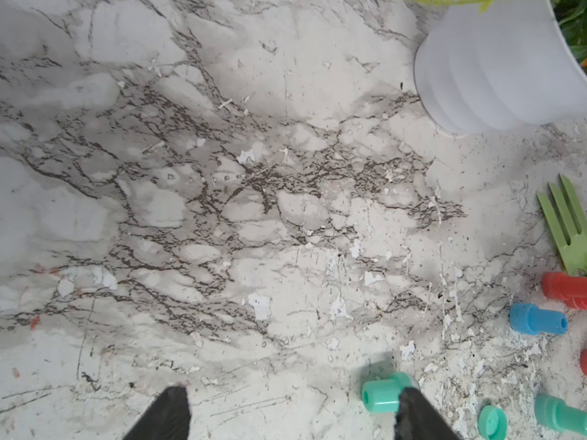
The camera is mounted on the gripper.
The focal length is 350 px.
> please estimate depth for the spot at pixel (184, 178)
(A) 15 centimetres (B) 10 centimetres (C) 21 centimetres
C
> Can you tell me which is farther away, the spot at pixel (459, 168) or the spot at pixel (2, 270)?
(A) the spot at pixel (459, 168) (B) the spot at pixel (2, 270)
A
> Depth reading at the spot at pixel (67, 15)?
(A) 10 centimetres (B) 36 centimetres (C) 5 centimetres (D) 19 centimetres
D
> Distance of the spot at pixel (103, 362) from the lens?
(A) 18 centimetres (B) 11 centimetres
A
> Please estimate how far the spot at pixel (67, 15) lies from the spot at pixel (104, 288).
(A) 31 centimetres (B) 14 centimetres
B
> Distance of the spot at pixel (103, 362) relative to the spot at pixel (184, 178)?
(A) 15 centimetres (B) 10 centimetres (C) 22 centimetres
B
